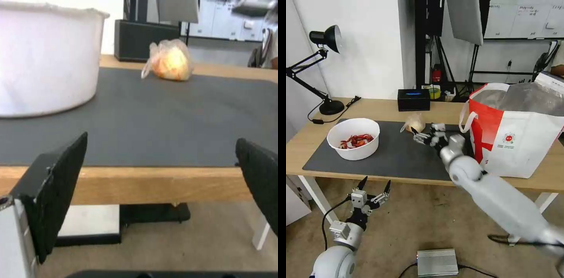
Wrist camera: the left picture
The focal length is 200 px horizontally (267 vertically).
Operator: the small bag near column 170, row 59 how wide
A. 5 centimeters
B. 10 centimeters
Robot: B
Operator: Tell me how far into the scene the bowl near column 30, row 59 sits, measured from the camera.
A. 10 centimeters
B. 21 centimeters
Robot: B
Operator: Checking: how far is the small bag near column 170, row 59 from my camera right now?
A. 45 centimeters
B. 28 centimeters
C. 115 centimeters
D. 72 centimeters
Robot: A
